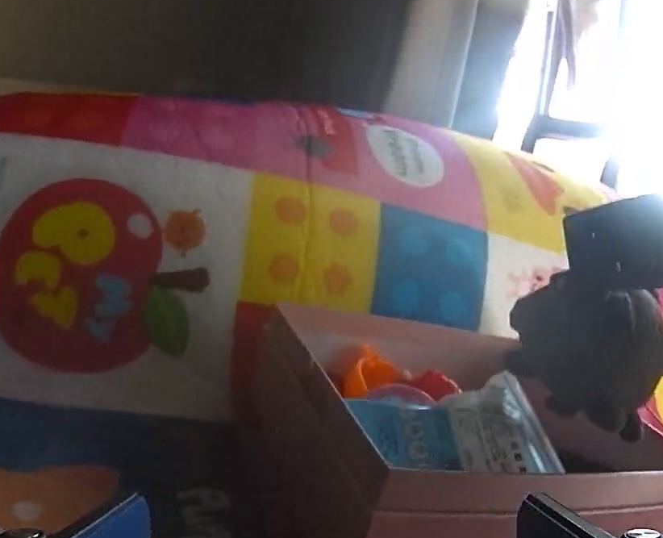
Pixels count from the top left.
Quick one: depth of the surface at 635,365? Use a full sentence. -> From the viewpoint of this photo, the surface at 635,365 is 25.1 cm away.
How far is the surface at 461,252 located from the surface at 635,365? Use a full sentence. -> The estimated distance from the surface at 635,365 to the surface at 461,252 is 23.9 cm.
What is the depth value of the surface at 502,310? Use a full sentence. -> The range from the camera to the surface at 502,310 is 48.8 cm.
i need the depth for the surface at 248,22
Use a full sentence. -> The distance between the lens and the surface at 248,22 is 120.2 cm.
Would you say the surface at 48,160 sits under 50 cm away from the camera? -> yep
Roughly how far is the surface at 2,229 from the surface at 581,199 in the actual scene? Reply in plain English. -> Straight-line distance, the surface at 2,229 to the surface at 581,199: 53.0 cm.
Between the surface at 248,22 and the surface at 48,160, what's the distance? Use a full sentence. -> The straight-line distance between the surface at 248,22 and the surface at 48,160 is 93.7 cm.
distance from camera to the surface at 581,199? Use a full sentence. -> Looking through the camera, the surface at 581,199 is about 58.8 cm away.
